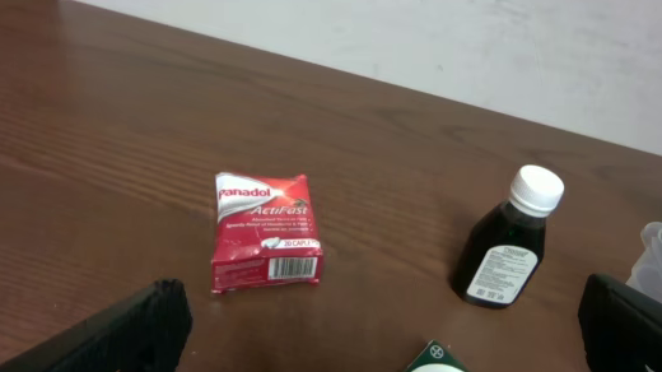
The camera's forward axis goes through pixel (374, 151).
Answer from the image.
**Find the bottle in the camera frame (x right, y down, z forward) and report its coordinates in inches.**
(3.4, 2.7, 10.9)

